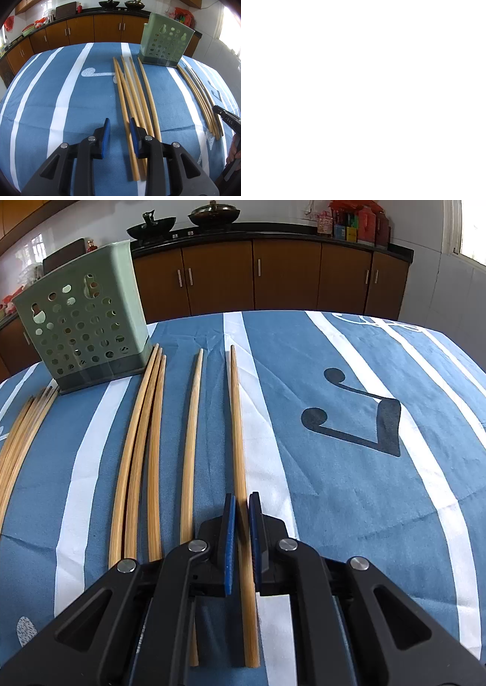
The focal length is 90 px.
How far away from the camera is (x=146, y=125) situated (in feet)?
0.45

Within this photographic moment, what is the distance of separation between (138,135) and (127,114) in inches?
2.57

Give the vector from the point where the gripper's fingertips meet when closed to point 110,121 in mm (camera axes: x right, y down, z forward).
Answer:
(-15, 0, 6)

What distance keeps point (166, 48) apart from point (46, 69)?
0.35m

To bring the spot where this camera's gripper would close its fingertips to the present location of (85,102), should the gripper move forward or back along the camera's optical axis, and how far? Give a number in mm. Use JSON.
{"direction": "forward", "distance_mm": 22}

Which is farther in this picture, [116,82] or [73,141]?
[116,82]

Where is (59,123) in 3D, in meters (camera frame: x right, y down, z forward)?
(-0.099, 0.040, 0.124)

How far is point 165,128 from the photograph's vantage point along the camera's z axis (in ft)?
0.44

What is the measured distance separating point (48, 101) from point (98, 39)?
131.0 cm

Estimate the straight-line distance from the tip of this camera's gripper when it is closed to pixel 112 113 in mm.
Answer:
23

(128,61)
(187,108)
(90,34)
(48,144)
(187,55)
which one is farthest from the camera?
(187,55)

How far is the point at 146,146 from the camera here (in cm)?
7.1

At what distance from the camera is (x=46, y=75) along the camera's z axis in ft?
0.62

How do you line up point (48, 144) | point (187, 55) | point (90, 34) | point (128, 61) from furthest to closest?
point (187, 55), point (90, 34), point (128, 61), point (48, 144)

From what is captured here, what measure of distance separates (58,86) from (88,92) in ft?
0.26

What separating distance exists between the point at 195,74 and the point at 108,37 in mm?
1252

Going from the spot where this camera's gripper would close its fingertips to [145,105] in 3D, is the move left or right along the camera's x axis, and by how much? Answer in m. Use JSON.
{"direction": "right", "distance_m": 0.043}

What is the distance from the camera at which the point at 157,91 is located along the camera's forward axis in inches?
7.19

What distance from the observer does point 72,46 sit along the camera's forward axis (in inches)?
11.43

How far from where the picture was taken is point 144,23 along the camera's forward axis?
37.62 inches

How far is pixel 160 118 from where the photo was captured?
14.6 cm

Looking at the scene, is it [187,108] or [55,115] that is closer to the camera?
[55,115]

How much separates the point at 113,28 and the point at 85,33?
1.310 feet

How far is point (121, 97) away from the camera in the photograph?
0.530 feet

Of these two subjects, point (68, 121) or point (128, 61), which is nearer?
point (68, 121)

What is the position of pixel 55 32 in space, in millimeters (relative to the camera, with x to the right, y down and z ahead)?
(-943, -958, 833)

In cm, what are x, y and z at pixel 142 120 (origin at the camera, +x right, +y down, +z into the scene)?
(3.4, 3.3, 13.7)
